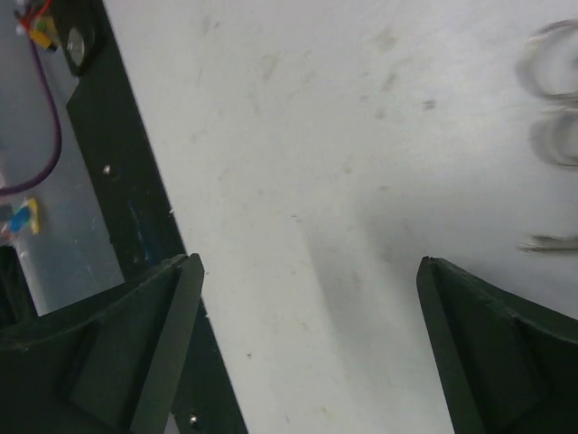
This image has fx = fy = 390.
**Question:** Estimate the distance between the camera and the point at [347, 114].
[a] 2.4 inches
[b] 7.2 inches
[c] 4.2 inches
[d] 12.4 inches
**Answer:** [b] 7.2 inches

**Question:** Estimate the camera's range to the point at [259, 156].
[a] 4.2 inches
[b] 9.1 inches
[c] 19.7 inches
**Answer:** [b] 9.1 inches

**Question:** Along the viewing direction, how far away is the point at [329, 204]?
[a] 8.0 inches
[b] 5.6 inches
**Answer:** [a] 8.0 inches

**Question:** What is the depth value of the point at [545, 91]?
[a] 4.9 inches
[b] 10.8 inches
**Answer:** [a] 4.9 inches

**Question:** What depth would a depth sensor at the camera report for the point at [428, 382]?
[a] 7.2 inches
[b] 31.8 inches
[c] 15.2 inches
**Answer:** [a] 7.2 inches

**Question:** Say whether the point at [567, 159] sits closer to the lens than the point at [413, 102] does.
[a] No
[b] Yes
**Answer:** [b] Yes

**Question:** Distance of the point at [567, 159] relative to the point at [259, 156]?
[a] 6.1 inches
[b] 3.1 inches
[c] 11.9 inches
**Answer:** [a] 6.1 inches

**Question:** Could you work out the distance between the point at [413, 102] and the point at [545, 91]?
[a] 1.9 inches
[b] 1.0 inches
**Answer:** [a] 1.9 inches

